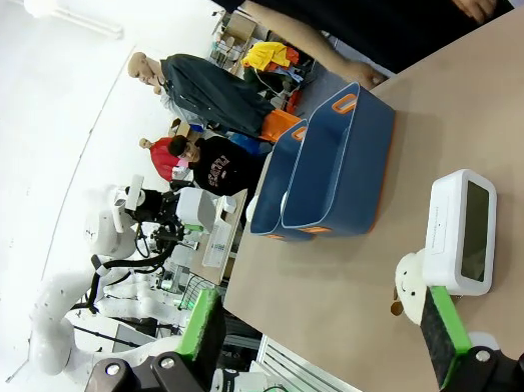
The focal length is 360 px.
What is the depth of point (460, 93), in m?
0.523
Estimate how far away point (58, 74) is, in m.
4.150
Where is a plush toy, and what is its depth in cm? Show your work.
Location: (409, 284)
Edges: (406, 315), (414, 253)
Size in pixels = √((414 - 406)² + (315 - 253)²) = 63 px
Real size ≈ 8.0 cm
Distance = focal length × real size / size in pixels = 360 × 8.0 / 63 = 45.7 cm
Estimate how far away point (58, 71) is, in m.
4.143
